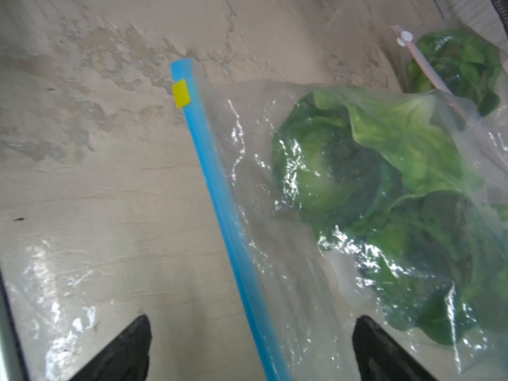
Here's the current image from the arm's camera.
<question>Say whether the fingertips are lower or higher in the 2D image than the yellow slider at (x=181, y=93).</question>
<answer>lower</answer>
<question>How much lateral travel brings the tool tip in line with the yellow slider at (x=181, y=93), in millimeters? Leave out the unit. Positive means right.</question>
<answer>-43</answer>
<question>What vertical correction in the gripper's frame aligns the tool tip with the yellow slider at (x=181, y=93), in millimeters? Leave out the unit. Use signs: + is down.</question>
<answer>-81</answer>
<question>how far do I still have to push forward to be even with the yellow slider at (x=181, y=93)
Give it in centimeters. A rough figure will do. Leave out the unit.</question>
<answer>8</answer>
